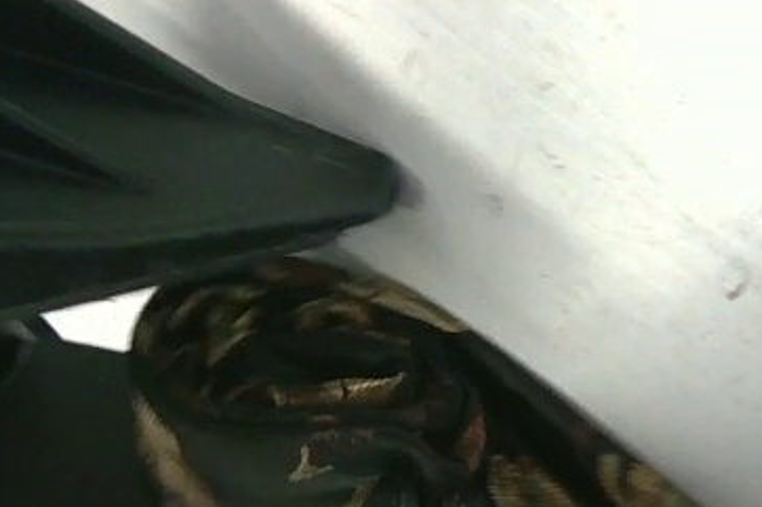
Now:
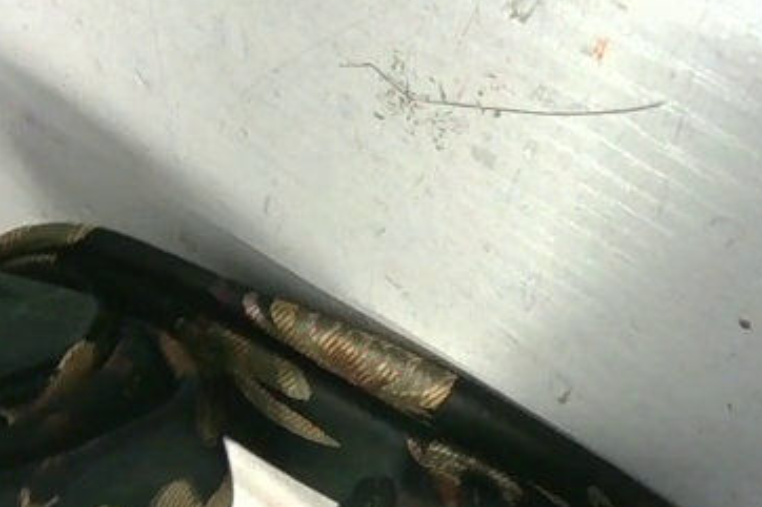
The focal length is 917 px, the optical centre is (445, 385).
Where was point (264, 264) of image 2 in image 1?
[388, 140]
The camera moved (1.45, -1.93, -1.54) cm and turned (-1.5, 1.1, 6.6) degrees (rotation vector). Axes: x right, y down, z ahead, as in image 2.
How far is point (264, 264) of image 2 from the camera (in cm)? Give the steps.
In image 1: (388, 140)
Lens distortion: small
Corrected for the turn = (388, 140) rotated by (1.5, -1.1, -6.6) degrees = (340, 123)
Shift in y = 123 - 264 = -141 px
Pixels from centre = 123 - 385 = -262 px
Depth = (focal length * move down - pixels from centre * move ahead) / shift = (917 * (-1.93) - (-262) * (-1.54)) / (-141) = (-1769.81 - 403.48) / (-141) = -2173.29 / (-141) = 15.4 cm
